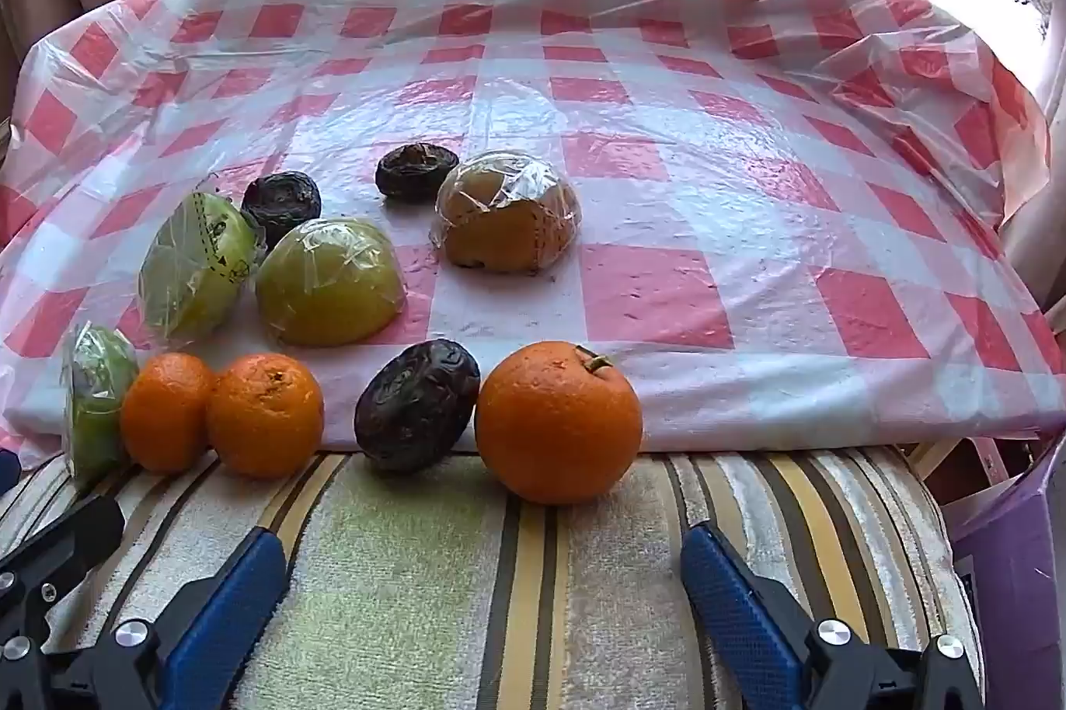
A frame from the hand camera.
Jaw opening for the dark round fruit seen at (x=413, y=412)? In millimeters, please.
39mm
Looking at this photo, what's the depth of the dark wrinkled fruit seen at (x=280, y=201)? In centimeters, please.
19.4cm
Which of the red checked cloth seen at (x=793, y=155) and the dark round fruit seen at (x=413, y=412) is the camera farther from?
the red checked cloth
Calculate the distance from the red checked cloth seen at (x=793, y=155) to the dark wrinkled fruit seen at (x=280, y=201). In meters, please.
0.317m
